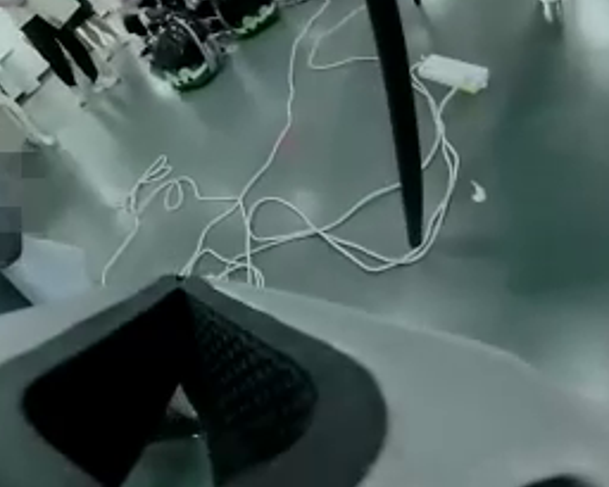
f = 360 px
Find the depth of the spot at (186, 77). [metres]
1.76m
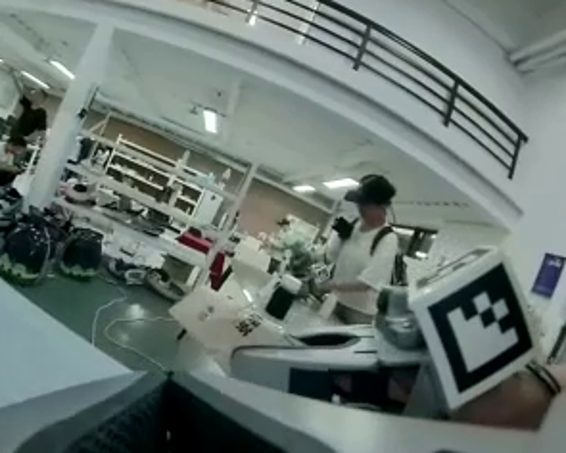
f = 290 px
Find the depth of the spot at (142, 286). [metres]
2.50m
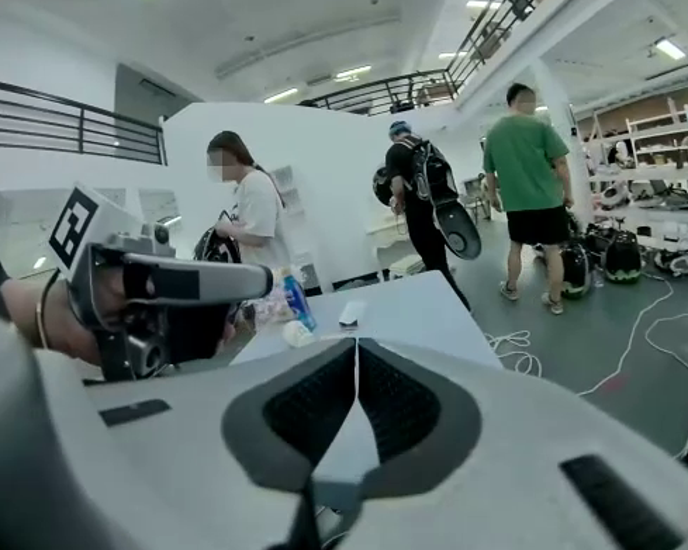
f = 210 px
Find the depth of the spot at (218, 86). [metres]
4.27m
